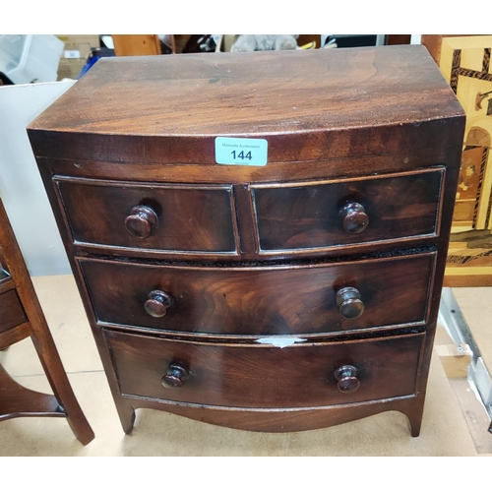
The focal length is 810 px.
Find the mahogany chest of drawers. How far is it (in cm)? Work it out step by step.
Position in the image: (258, 229)
Opposite edges: (39, 167), (441, 279)
Size in the image = sqrt((441 - 39)^2 + (279 - 167)^2) = 417 px
Physical size: about 36.0 cm
Depth = focal length * physical size / size in the image = 810 * 36.0 / 417 = 69.9 cm
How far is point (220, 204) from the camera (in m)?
0.668
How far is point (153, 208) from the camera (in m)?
0.678
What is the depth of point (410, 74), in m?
0.708
